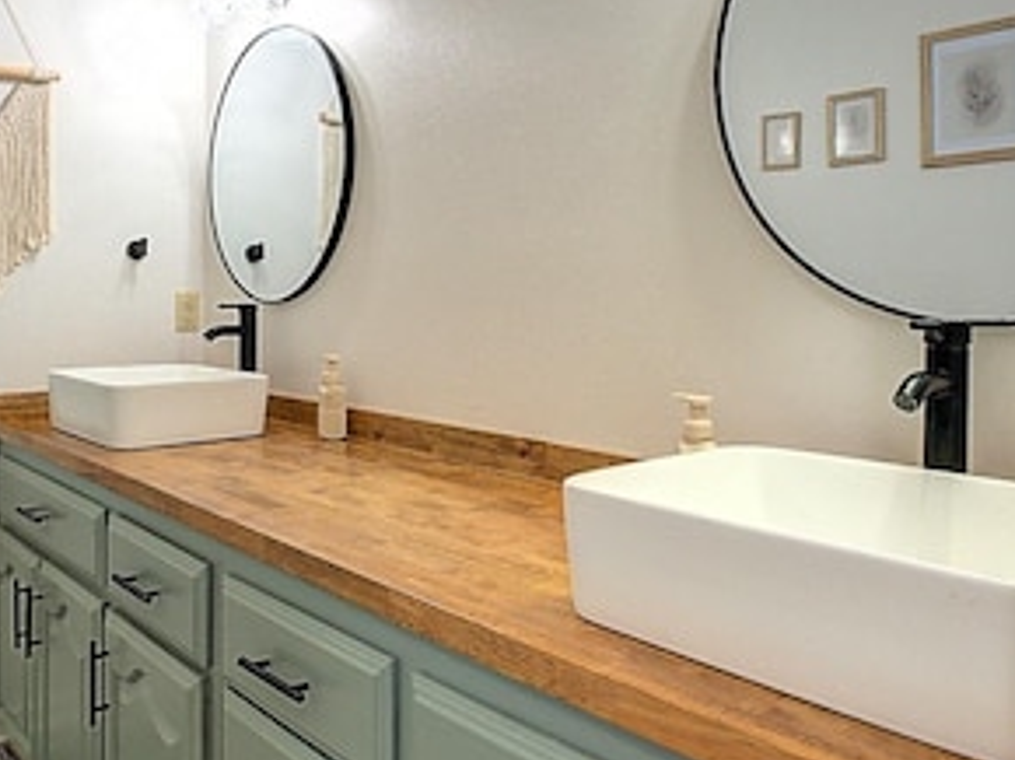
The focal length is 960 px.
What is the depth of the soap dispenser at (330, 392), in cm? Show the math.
Edge pixels: (332, 354), (332, 441)
Real size ≈ 19.2 cm
Size in pixels = 441 − 354 = 87 px
Depth = focal length × real size ÷ size in pixels = 960 × 19.2 ÷ 87 = 211.9 cm
